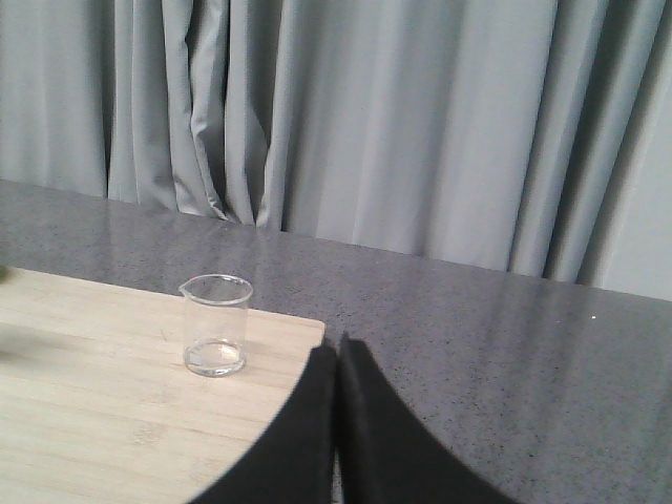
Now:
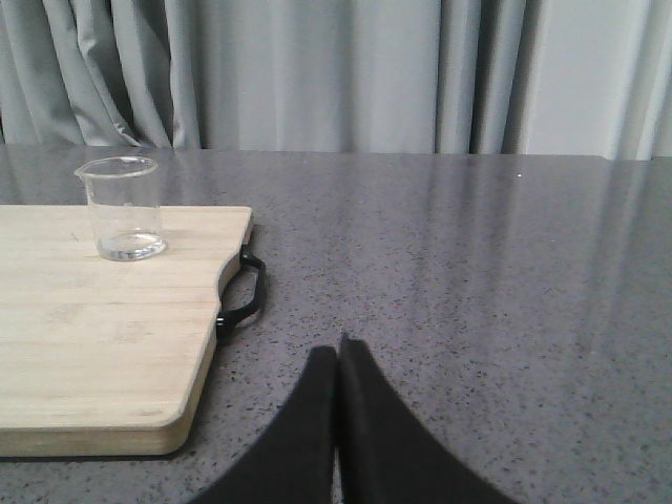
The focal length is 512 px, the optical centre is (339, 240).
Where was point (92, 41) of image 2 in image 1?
[204, 125]
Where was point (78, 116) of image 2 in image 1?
[177, 184]
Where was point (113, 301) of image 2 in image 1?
[193, 428]
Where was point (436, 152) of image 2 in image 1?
[508, 271]
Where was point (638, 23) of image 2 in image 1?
out of view
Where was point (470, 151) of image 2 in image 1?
[544, 275]
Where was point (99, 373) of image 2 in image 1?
out of view
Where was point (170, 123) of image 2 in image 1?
[258, 202]
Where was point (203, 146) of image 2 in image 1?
[283, 228]
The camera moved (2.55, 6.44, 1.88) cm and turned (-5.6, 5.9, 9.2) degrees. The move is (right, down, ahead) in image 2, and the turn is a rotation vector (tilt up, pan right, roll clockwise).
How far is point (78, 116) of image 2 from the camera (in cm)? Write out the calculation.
Same point in image 1: (177, 184)
Lens distortion: small
Without the rotation = (177, 184) rotated by (5.6, -5.9, -9.2) degrees = (103, 162)
Shift in y = 162 − 116 = 46 px
Pixels from centre = 162 − 240 = -78 px
Depth = (focal length × move down − pixels from centre × move ahead) / shift = (512 × 6.44 − (-78) × 1.88) / 46 = (3297.28 − (-146.64)) / 46 = 3443.92 / 46 = 74.9 cm
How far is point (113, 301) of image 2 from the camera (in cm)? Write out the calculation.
Same point in image 1: (193, 428)
Lens distortion: small
Without the rotation = (193, 428) rotated by (5.6, -5.9, -9.2) degrees = (169, 403)
Shift in y = 403 − 301 = 102 px
Pixels from centre = 403 − 240 = 163 px
Depth = (focal length × move down − pixels from centre × move ahead) / shift = (512 × 6.44 − 163 × 1.88) / 102 = (3297.28 − 306.44) / 102 = 2990.84 / 102 = 29.3 cm
